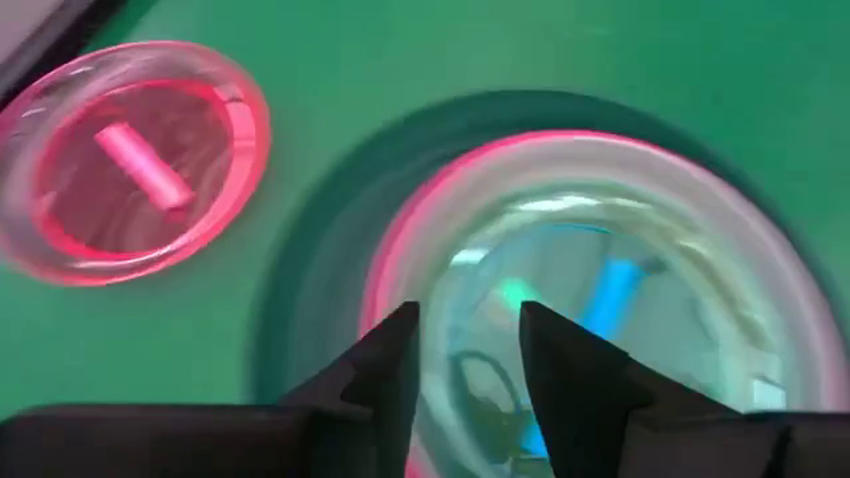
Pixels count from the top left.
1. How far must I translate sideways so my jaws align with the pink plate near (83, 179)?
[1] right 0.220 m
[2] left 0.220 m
[2] left 0.220 m
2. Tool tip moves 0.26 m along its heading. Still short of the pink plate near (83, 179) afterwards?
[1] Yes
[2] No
[2] No
